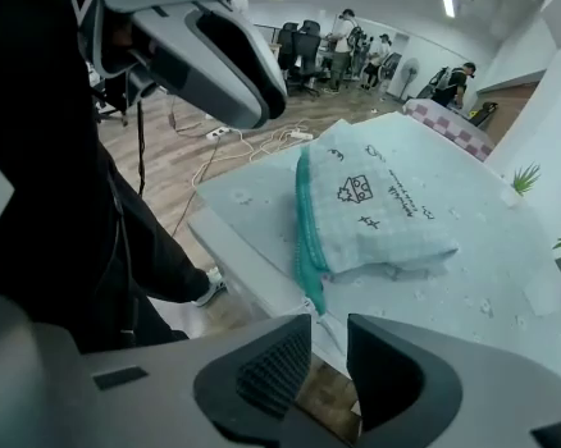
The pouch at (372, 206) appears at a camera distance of 14 cm.
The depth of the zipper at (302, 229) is 16 cm.
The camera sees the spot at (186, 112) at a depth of 208 cm.
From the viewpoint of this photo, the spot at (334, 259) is 14 cm away.
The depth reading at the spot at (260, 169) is 24 cm.
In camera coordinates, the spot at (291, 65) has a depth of 257 cm.
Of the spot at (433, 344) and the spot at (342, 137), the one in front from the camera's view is the spot at (433, 344).
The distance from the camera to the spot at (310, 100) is 290 cm.
